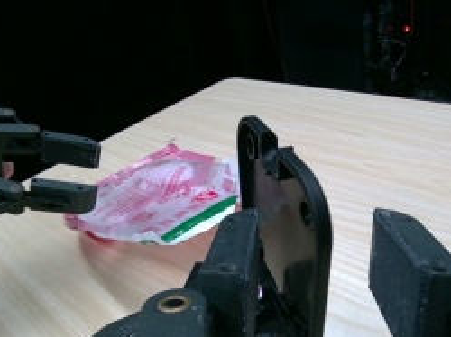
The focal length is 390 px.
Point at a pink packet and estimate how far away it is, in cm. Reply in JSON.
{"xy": [170, 195], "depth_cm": 35.2}
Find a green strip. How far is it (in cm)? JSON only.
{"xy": [228, 202], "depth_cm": 30.5}
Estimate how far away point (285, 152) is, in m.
0.12
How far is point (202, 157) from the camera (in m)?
0.42
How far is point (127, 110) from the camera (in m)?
1.26
